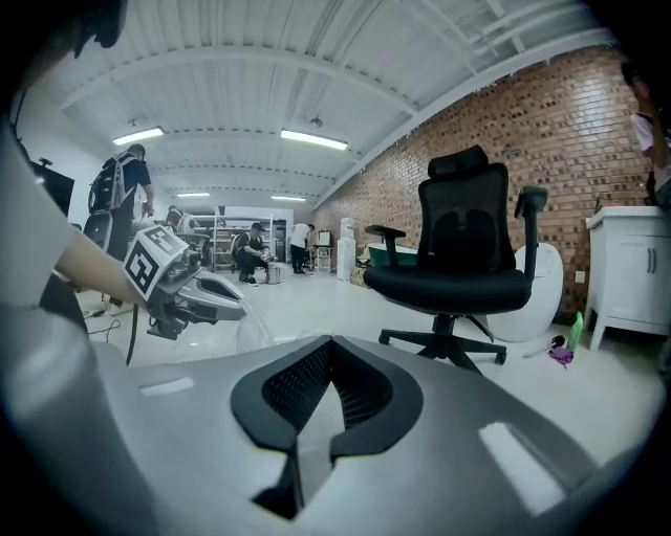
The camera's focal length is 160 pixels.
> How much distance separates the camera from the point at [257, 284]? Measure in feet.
8.1
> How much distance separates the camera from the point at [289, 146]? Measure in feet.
9.3
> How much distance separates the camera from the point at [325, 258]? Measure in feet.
15.4
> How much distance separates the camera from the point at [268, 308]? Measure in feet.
4.7
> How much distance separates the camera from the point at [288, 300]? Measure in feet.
5.6
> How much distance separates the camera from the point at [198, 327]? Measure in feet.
2.9
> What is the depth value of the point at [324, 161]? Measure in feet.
11.9
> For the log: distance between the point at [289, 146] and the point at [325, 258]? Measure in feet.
10.0
